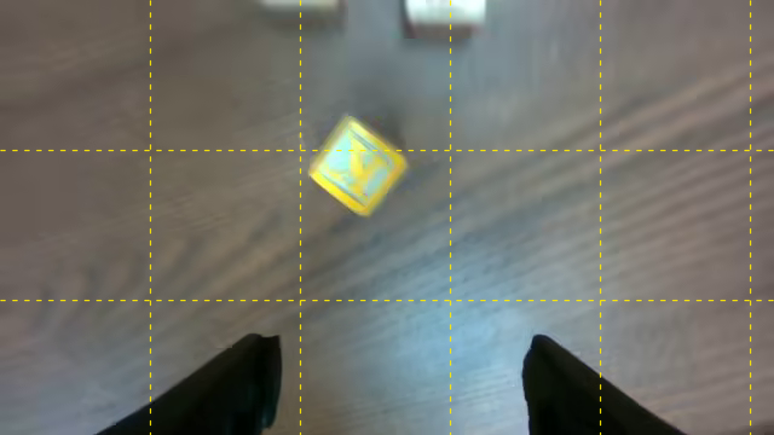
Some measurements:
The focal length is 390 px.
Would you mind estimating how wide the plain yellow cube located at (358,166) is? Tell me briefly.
Looks like 3.2cm.

